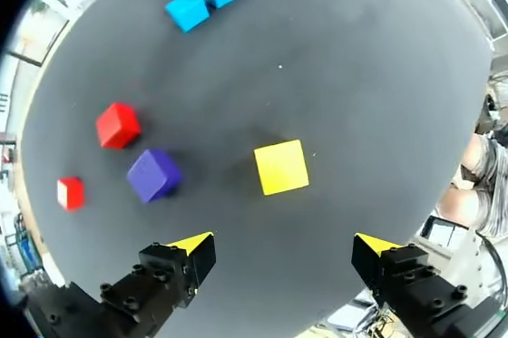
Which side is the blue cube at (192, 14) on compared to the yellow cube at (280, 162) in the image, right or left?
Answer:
Left.
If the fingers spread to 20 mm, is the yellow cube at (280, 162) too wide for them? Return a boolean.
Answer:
True
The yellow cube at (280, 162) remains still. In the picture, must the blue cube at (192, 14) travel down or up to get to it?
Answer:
Down.
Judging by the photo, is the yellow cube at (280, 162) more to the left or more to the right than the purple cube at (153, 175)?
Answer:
Right.
